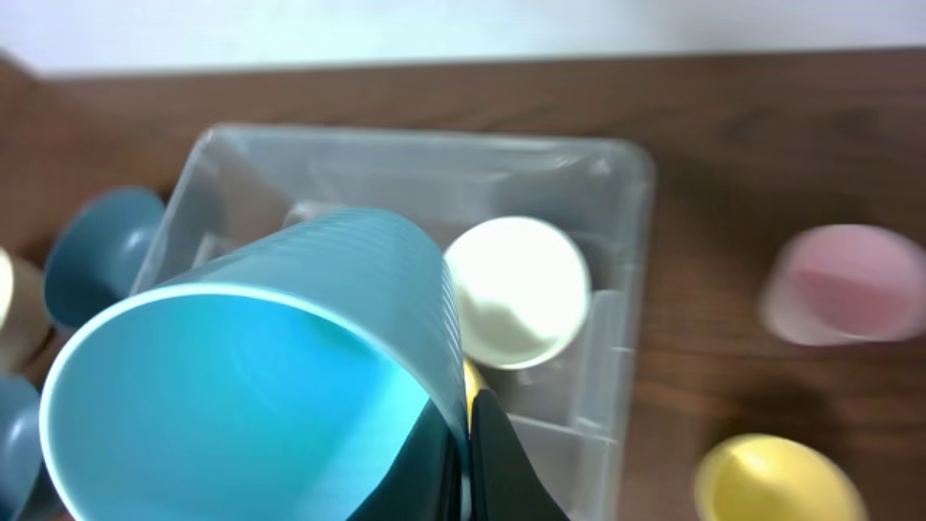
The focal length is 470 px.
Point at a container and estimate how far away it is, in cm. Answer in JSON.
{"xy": [268, 175], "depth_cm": 46.6}
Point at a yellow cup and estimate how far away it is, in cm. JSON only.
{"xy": [767, 479], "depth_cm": 31.4}
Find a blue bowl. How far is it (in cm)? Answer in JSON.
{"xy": [104, 240], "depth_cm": 55.3}
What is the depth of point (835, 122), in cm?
40.9
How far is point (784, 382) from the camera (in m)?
0.354
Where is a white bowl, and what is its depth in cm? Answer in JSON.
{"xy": [518, 269], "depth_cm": 39.7}
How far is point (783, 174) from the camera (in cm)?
40.5
